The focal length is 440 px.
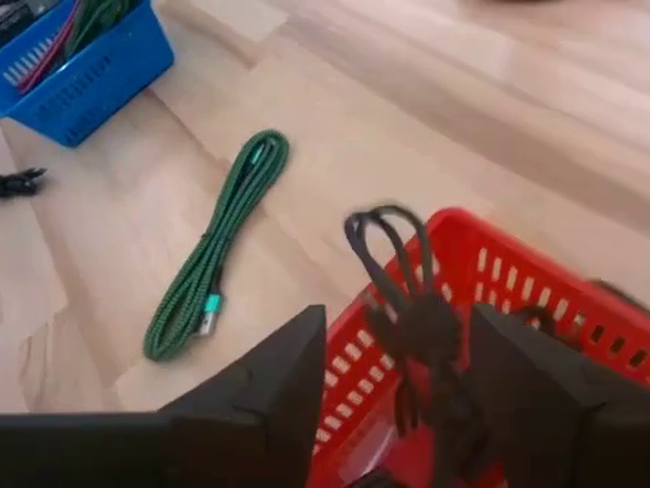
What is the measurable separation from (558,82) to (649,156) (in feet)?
0.239

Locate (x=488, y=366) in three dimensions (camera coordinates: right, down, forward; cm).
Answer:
(3.5, 2.6, 9.0)

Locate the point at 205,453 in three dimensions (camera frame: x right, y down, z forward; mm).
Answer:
(-11, 19, 41)

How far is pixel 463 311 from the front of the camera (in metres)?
0.194

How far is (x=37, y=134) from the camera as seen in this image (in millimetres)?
440

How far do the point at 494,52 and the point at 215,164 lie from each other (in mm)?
209

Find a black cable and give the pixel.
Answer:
(402, 305)

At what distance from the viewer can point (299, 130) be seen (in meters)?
0.313

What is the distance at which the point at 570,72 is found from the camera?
254 mm

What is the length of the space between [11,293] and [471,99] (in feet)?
1.150

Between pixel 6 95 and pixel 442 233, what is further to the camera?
pixel 6 95

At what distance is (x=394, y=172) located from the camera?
264 millimetres

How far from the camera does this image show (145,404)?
0.810 feet

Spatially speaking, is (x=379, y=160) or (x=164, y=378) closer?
(x=164, y=378)

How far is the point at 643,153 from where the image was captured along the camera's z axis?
0.699ft

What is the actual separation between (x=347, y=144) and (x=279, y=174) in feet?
0.162

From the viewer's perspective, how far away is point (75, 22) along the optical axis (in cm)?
37.1

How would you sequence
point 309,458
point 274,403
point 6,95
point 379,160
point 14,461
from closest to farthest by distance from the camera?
point 14,461 → point 274,403 → point 309,458 → point 379,160 → point 6,95

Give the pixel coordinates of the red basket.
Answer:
(566, 338)
